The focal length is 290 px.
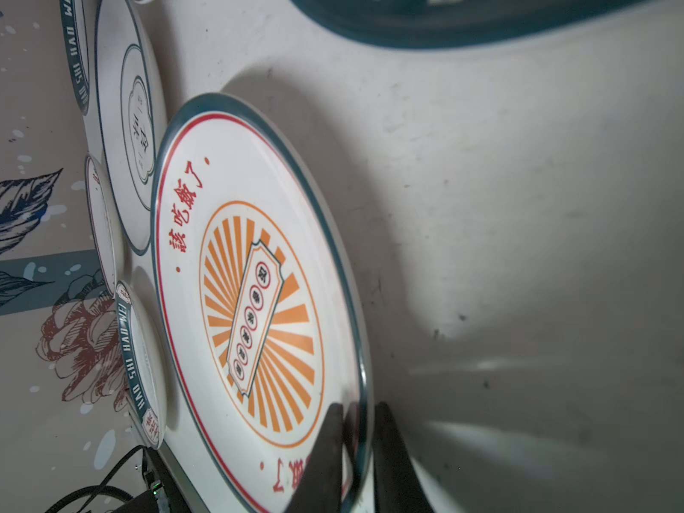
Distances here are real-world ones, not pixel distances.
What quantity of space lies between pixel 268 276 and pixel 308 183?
54 millimetres

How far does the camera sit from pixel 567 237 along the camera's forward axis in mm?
53

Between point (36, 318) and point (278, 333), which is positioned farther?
point (36, 318)

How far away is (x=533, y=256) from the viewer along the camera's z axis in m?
0.058

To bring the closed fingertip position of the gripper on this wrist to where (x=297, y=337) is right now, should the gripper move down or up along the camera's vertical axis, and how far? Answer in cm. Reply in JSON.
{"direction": "up", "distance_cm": 1.9}

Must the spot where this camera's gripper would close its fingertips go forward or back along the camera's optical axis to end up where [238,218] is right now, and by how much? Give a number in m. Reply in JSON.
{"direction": "forward", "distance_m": 0.041}

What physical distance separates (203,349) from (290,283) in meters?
0.115

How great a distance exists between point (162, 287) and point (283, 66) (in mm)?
176

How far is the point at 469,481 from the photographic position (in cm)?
7.7

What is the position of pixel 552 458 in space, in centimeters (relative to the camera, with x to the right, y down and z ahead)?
(4.7, 4.2, 6.2)

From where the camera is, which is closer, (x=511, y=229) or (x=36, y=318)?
(x=511, y=229)

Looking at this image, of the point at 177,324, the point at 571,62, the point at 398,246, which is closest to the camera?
the point at 571,62

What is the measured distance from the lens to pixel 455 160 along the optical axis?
65 millimetres

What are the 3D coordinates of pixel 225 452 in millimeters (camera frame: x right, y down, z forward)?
(-70, 112, 181)

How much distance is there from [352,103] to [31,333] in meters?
0.723

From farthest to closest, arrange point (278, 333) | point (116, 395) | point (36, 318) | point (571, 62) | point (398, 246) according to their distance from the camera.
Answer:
point (116, 395) → point (36, 318) → point (278, 333) → point (398, 246) → point (571, 62)

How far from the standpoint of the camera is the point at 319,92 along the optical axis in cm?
9.4

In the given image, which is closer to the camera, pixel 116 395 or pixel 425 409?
pixel 425 409

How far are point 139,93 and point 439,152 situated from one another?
10.18 inches

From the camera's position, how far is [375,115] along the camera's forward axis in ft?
0.258

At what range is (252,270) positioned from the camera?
13.6cm

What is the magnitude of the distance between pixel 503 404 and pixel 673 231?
0.153ft

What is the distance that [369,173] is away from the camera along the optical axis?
3.30 inches

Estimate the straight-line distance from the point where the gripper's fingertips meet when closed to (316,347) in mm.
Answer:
26

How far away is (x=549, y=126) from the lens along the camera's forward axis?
0.170 feet

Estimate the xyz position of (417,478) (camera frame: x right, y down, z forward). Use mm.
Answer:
(17, 46, 64)

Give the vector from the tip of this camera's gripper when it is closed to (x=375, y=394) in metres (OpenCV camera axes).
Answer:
(0.007, -0.005, 0.004)
